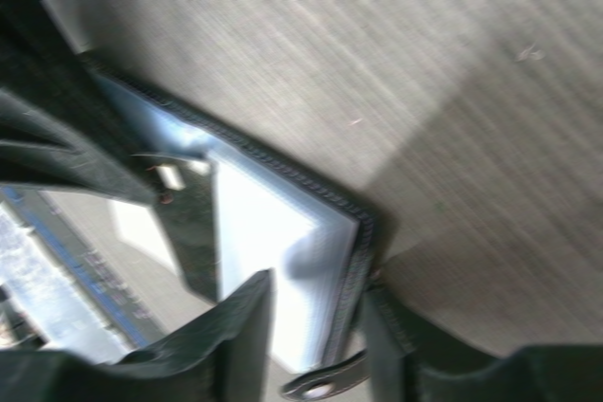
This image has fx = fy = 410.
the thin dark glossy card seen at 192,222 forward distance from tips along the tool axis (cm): 3.5
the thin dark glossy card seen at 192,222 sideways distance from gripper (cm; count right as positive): -5.4
